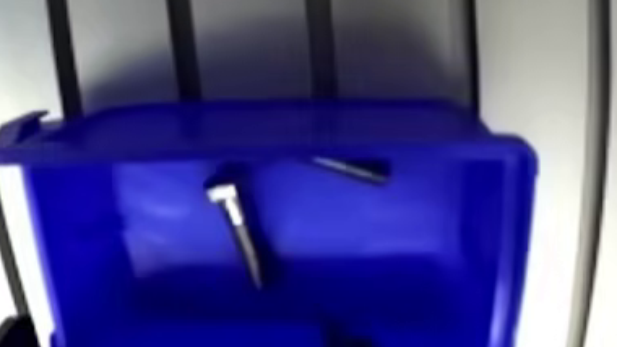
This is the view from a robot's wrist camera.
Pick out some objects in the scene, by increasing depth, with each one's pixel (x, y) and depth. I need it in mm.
1. silver metal bolt: [371, 172]; 215 mm
2. silver metal bolt: [224, 193]; 220 mm

